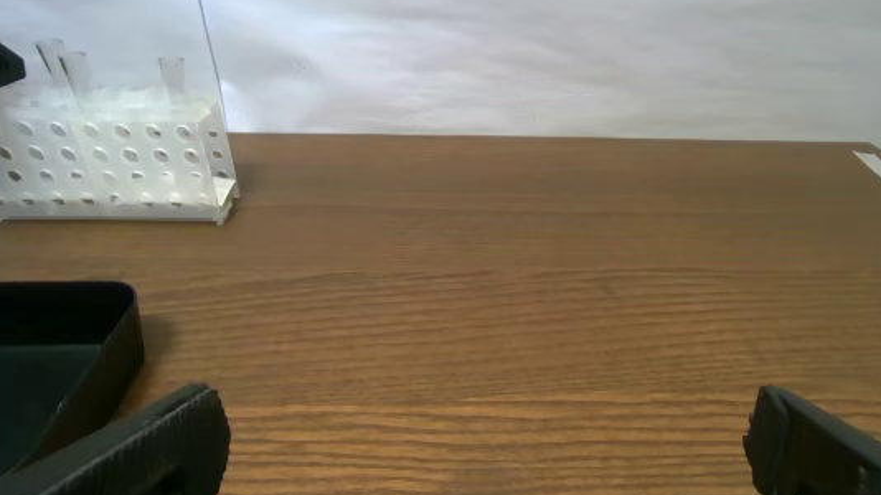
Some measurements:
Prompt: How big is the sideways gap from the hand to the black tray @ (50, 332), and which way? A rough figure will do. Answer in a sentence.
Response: The TCP must translate sideways to align with the black tray, by 11 inches to the left.

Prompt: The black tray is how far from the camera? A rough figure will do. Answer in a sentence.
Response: Looking through the camera, the black tray is about 12 inches away.

